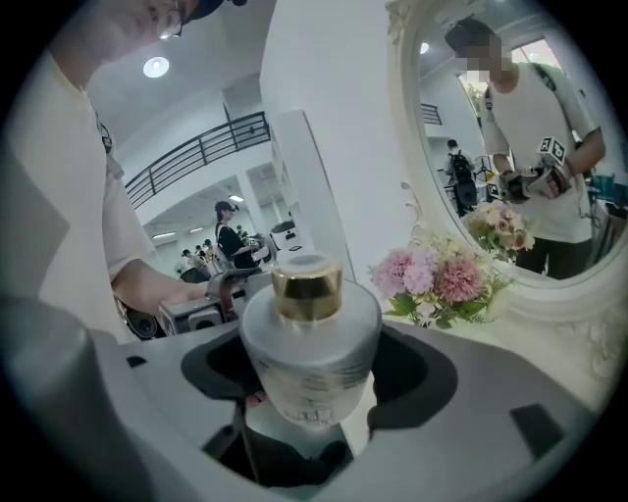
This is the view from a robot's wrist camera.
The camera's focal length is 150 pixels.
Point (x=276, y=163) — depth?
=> 139.3cm
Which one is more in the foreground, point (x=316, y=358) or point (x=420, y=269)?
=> point (x=316, y=358)
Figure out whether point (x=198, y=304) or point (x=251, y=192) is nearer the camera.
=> point (x=198, y=304)
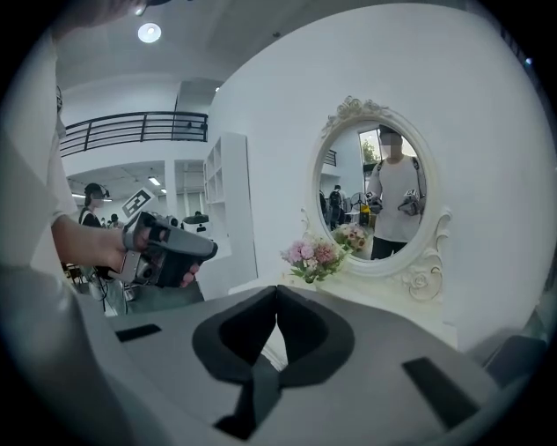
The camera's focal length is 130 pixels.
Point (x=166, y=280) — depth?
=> 15.8cm
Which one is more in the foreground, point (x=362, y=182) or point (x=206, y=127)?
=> point (x=362, y=182)
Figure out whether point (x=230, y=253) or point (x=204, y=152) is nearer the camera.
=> point (x=230, y=253)
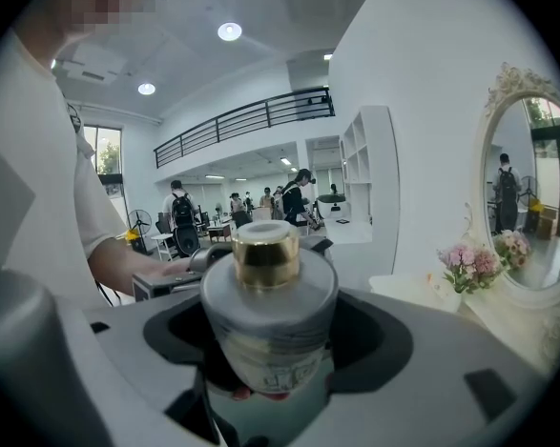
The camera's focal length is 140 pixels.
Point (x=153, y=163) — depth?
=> 403.0cm
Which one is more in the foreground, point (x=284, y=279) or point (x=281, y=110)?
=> point (x=284, y=279)
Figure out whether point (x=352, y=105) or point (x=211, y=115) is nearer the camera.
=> point (x=352, y=105)
